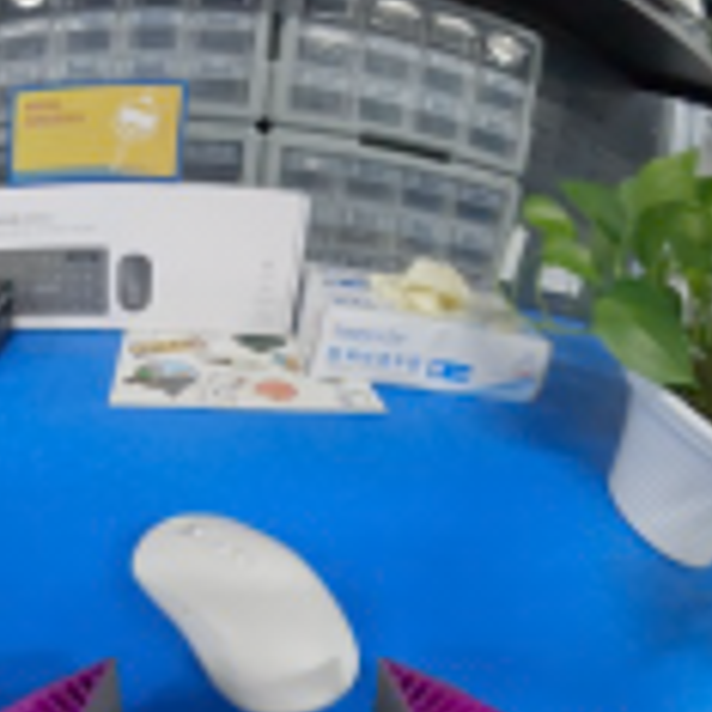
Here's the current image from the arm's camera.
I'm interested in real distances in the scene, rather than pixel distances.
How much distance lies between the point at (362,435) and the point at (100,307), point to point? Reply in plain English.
roughly 26 cm
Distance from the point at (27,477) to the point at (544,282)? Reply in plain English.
Looks like 76 cm.
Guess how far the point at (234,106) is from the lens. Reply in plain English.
It's 46 cm away.
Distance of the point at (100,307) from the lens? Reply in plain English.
The camera is 44 cm from the point at (100,307).
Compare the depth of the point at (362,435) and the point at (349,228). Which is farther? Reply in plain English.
It's the point at (349,228).
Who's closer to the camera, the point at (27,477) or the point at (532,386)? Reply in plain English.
The closer one is the point at (27,477).
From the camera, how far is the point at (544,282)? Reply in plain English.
80 cm or so.
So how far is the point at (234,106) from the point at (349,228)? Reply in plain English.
Just about 17 cm.
